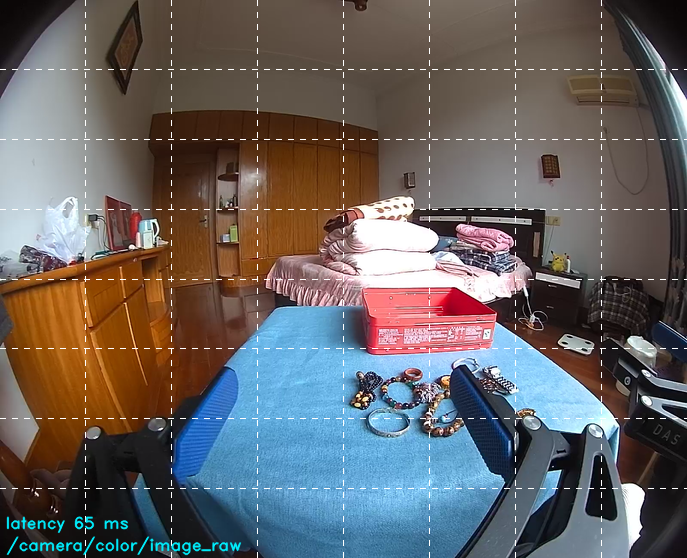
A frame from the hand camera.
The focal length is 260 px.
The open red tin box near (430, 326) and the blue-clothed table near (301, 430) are 0.9 feet apart.
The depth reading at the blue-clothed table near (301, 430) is 0.9 feet.
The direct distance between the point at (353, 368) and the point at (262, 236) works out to 11.2 feet.
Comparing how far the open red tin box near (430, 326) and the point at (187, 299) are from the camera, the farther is the point at (187, 299).
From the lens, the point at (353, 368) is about 1.3 feet away.
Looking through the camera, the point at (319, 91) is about 11.0 feet away.
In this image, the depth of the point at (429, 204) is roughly 11.1 feet.
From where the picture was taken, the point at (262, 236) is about 11.5 feet away.
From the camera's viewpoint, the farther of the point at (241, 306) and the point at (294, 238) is the point at (294, 238).
